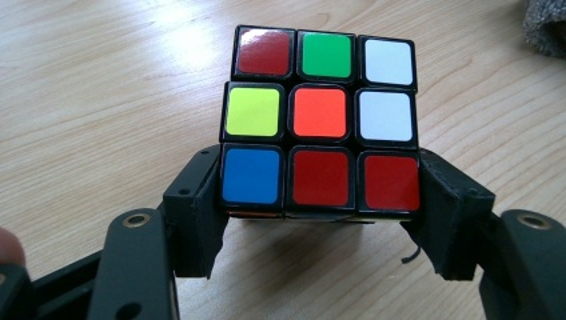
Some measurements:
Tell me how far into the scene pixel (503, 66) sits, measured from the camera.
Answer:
18.9 cm
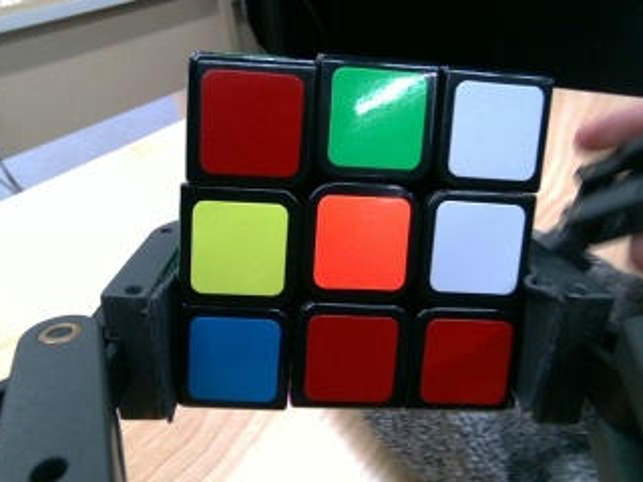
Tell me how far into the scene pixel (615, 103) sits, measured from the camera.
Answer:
43.5 cm
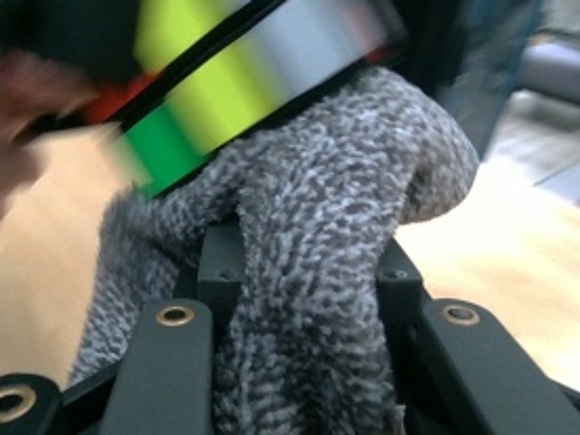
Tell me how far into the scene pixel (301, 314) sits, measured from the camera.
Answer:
6.9 cm
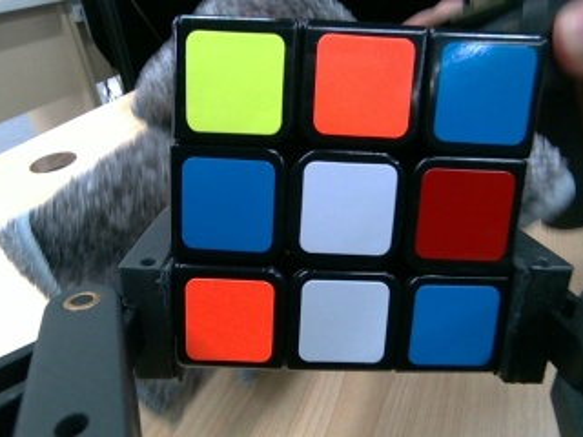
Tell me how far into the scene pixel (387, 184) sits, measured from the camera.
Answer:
7.3 cm
